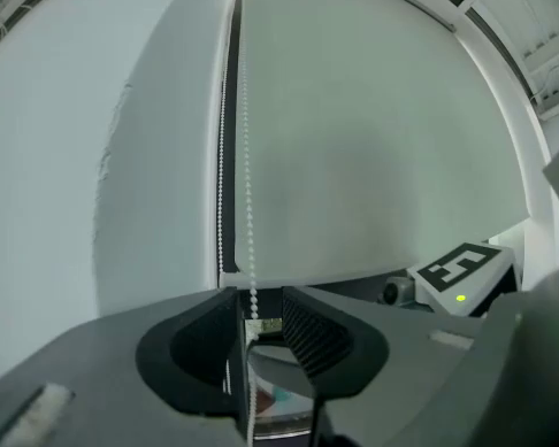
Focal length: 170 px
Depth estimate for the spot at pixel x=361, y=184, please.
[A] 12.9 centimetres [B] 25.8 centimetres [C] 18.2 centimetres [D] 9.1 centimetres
[B] 25.8 centimetres

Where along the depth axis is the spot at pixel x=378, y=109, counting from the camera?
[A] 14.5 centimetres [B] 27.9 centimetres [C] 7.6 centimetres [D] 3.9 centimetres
[B] 27.9 centimetres

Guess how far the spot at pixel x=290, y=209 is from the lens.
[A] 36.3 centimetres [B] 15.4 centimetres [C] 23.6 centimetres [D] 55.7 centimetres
[C] 23.6 centimetres

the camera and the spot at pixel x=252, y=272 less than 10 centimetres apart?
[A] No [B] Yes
[A] No

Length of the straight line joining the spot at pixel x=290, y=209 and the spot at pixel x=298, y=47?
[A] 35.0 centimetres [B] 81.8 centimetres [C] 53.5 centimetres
[A] 35.0 centimetres

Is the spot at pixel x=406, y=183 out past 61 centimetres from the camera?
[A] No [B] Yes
[A] No

